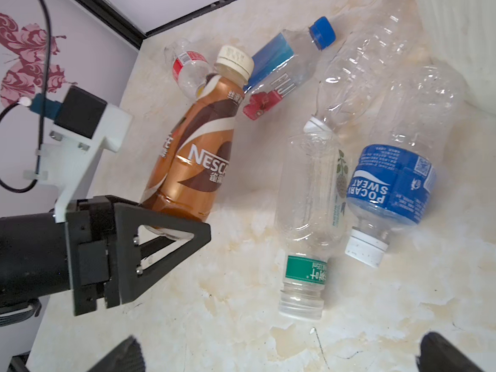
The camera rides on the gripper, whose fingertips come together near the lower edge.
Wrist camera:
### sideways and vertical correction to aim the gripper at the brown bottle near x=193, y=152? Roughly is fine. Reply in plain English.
8 cm to the left and 1 cm up.

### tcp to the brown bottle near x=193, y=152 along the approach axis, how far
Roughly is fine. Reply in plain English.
17 cm.

